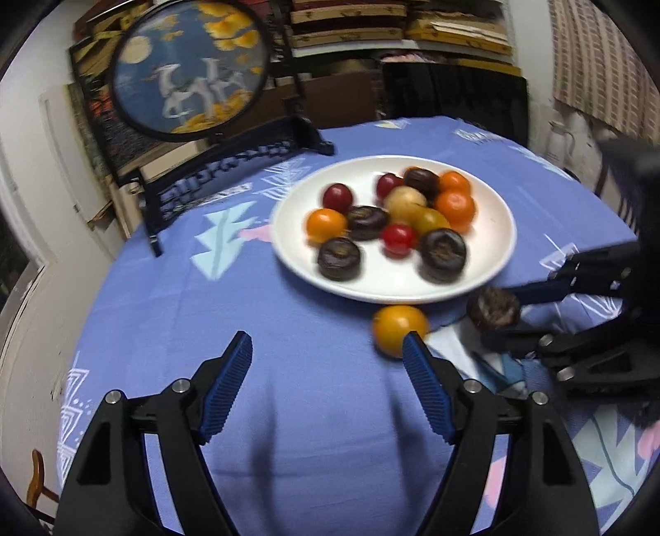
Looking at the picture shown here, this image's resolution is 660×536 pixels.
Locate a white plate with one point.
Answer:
(501, 248)

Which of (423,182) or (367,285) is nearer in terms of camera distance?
(367,285)

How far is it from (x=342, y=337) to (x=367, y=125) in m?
0.601

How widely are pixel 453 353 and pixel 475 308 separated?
0.038 m

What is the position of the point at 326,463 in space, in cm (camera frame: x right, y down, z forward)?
(0.0, 11.8, 12.3)

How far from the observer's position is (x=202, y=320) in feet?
0.733

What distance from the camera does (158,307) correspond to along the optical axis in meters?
0.247

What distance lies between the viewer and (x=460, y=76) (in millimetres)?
924

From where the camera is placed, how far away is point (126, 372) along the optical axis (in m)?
0.186

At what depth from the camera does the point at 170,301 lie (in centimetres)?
25.1

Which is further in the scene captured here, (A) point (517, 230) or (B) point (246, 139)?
(B) point (246, 139)

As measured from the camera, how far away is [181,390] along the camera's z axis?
69 mm

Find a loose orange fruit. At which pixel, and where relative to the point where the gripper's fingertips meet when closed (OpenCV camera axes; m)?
(399, 329), offset (0.046, 0.002, 0.021)

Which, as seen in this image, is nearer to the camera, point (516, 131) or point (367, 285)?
point (367, 285)

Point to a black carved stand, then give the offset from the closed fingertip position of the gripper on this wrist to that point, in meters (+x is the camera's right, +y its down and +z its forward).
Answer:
(231,161), offset (-0.177, -0.240, 0.290)

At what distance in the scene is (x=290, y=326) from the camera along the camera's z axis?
0.666 feet

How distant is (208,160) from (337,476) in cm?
47.5

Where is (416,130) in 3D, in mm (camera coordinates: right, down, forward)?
(213, -333, 510)

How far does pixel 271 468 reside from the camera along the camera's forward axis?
0.404 feet

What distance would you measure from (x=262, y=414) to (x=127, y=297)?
26.8 cm
